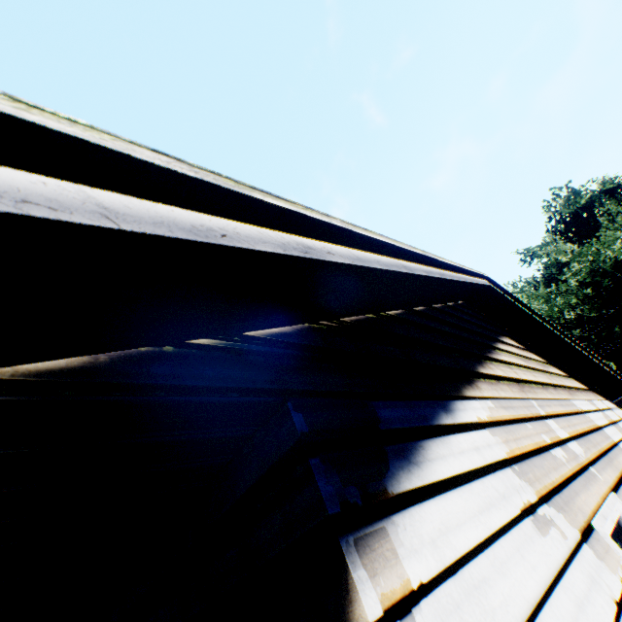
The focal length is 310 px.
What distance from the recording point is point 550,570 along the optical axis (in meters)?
1.40

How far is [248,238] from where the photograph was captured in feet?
2.79

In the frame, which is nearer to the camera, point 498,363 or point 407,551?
point 407,551

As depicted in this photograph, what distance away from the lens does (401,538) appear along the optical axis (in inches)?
41.9

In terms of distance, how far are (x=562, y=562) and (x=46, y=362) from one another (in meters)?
2.30

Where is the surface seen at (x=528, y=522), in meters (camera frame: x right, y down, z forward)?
(1.11, 1.08, 1.59)

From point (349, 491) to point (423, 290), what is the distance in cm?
234

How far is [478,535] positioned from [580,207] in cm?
7822

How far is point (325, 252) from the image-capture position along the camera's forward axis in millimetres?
1173

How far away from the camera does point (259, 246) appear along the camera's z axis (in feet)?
2.80

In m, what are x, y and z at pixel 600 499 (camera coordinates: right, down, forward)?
(2.24, 1.45, 2.40)

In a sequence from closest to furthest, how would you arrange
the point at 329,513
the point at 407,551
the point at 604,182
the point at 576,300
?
the point at 329,513 → the point at 407,551 → the point at 576,300 → the point at 604,182

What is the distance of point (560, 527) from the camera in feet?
5.70

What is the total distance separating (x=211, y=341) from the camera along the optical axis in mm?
1239

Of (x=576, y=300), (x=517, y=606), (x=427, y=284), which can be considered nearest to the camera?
(x=517, y=606)

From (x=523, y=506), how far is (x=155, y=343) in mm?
2016

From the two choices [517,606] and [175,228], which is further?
[517,606]

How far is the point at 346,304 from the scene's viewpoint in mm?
1971

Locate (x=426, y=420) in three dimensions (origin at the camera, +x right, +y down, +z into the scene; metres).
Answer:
(0.65, 0.62, 1.76)

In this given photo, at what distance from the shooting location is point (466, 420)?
207cm

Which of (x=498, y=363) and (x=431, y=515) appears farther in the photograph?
(x=498, y=363)

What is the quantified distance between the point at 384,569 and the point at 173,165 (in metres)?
1.25

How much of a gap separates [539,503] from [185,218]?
2.36m
